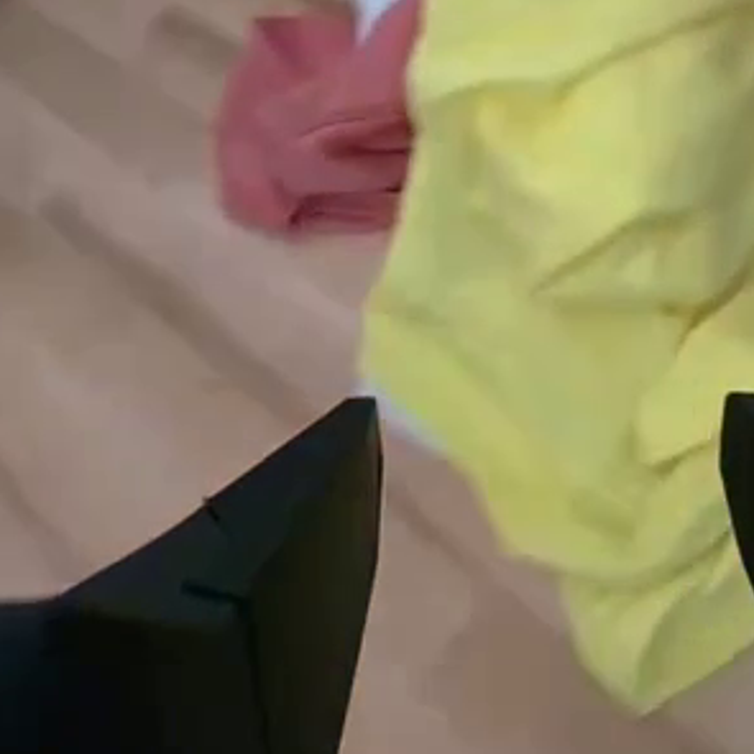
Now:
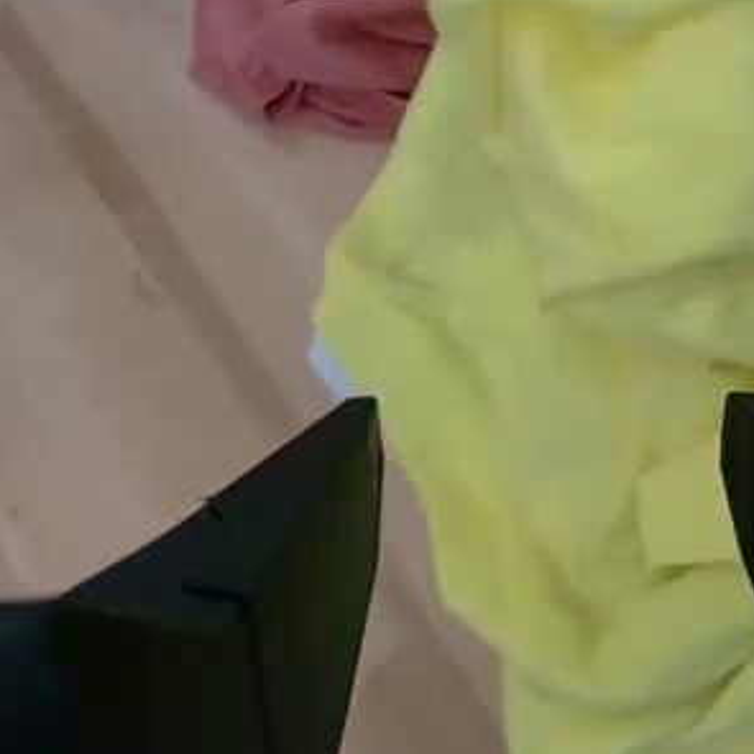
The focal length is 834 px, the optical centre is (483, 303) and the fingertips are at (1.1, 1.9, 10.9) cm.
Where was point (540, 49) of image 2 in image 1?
[495, 116]
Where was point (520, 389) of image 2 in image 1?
[527, 371]
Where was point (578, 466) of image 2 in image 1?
[586, 413]
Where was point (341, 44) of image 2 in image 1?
[342, 160]
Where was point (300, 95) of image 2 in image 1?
[316, 207]
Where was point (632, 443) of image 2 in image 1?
[621, 383]
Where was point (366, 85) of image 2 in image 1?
[367, 188]
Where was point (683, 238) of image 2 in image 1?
[619, 212]
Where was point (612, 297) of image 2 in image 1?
[580, 270]
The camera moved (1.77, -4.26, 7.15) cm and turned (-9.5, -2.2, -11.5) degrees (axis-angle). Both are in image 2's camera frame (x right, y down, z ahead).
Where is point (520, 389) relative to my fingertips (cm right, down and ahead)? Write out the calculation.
Match in image 1: (527, 371)
Lens distortion: small
Corrected for the turn = (527, 371) rotated by (9.5, 2.2, 11.5) degrees = (558, 244)
Parallax in y = 244 - 389 = -145 px
Pixels from centre = 244 - 303 = -59 px
Depth = (focal length * move down - pixels from centre * move ahead) / parallax = (834 * (-4.26) - (-59) * 7.15) / (-145) = (-3552.84 - (-421.85)) / (-145) = -3130.99 / (-145) = 21.6 cm
Right of the camera = (x - centre x) * depth / focal length = (520 - 483) * 21.6 / 834 = 1.0 cm
Down from the camera = (y - centre y) * depth / focal length = (389 - 303) * 21.6 / 834 = 2.2 cm
Offset = (right, down, depth) - fingertips = (1.0, 2.2, 21.6) - (1.1, 1.9, 10.9) = (-0.1, 0.3, 10.7) cm
Between the fingers? no
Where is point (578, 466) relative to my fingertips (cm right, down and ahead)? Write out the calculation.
Match in image 1: (586, 413)
Lens distortion: small
Corrected for the turn = (586, 413) rotated by (9.5, 2.2, 11.5) degrees = (607, 297)
Parallax in y = 297 - 466 = -169 px
Pixels from centre = 297 - 303 = -6 px
Depth = (focal length * move down - pixels from centre * move ahead) / parallax = (834 * (-4.26) - (-6) * 7.15) / (-169) = (-3552.84 - (-42.9)) / (-169) = -3509.94 / (-169) = 20.8 cm
Right of the camera = (x - centre x) * depth / focal length = (578 - 483) * 20.8 / 834 = 2.4 cm
Down from the camera = (y - centre y) * depth / focal length = (466 - 303) * 20.8 / 834 = 4.1 cm
Offset = (right, down, depth) - fingertips = (2.4, 4.1, 20.8) - (1.1, 1.9, 10.9) = (1.3, 2.2, 9.9) cm
Between the fingers? no
